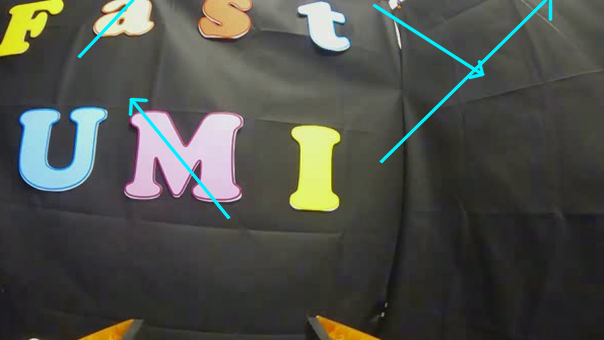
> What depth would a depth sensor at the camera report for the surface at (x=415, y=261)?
1102 mm
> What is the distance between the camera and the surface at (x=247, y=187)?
1039 mm
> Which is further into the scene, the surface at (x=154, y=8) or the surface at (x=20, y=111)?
The surface at (x=154, y=8)
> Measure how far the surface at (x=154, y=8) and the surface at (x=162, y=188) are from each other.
807 mm
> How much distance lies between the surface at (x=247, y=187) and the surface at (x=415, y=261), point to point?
681 mm
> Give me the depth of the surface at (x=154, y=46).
1012 mm
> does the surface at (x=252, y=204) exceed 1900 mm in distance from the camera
No
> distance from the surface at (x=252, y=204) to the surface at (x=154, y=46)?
737 mm
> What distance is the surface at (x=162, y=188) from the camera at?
965 mm
